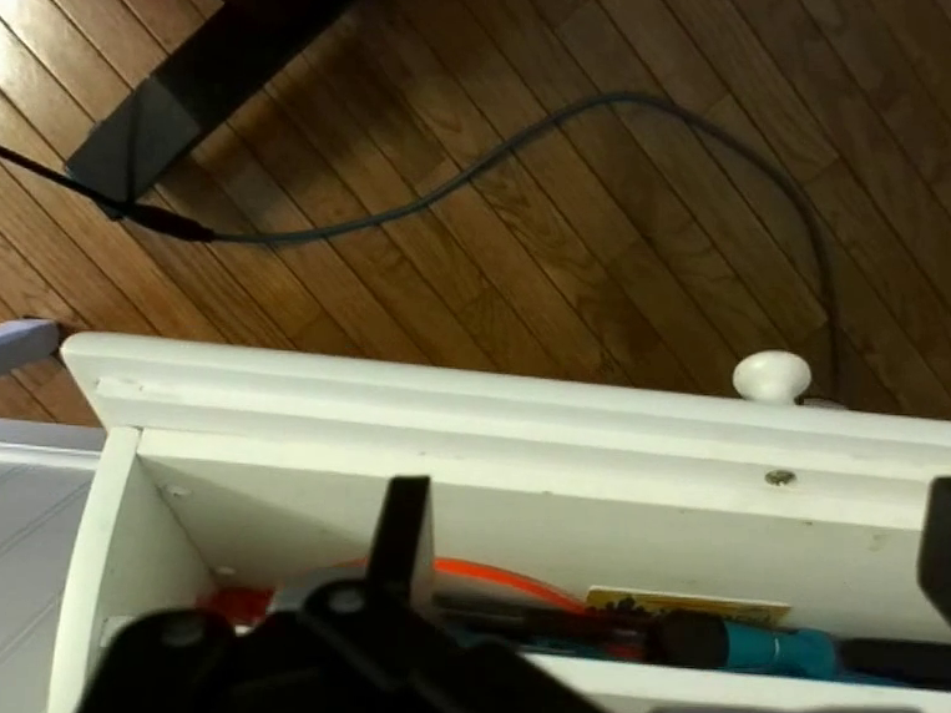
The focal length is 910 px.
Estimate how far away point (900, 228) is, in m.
1.162
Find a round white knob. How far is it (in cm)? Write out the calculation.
Pixel: (773, 370)
Edges: (734, 372), (810, 380)
Apparent size = √((810 - 734)² + (380 - 372)²) = 76 px
Real size ≈ 2.7 cm
Distance from the camera = focal length × real size / apparent size = 910 × 2.7 / 76 = 32.3 cm
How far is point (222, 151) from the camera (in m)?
1.107
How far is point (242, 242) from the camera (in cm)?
109.3
